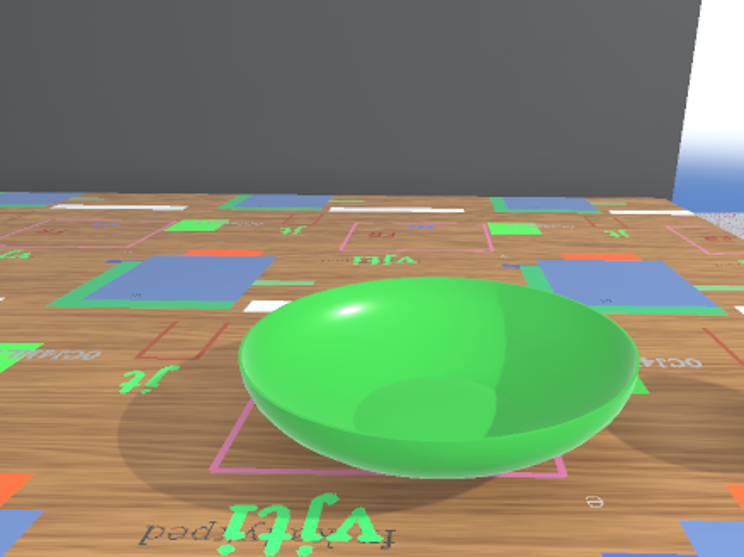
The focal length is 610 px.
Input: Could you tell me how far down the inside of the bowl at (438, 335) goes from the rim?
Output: ~0.043 metres
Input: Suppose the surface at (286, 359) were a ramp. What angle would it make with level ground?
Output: ~44 deg
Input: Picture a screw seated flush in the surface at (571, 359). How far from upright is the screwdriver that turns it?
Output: ~40 deg
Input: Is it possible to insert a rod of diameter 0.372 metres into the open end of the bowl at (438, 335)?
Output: no
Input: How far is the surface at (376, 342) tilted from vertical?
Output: ~57 deg
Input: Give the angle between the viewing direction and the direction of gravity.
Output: ~72 deg
